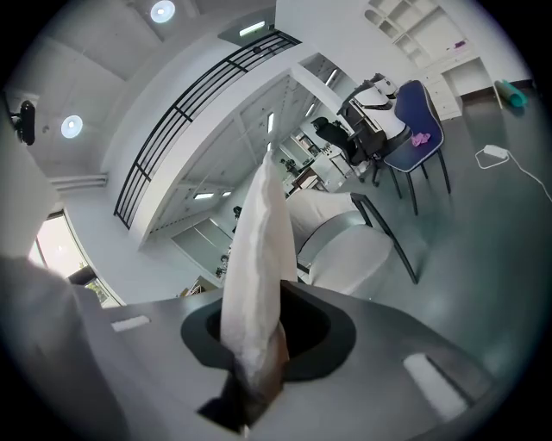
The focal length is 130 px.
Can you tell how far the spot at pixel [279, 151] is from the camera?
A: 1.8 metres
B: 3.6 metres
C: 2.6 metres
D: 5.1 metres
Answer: D: 5.1 metres
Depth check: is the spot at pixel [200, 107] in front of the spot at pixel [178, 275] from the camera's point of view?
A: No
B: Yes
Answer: B: Yes
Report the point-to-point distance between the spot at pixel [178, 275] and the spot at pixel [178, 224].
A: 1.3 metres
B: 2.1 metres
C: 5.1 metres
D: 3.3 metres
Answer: B: 2.1 metres
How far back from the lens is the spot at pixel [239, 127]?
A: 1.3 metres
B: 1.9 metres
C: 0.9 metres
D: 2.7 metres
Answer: D: 2.7 metres
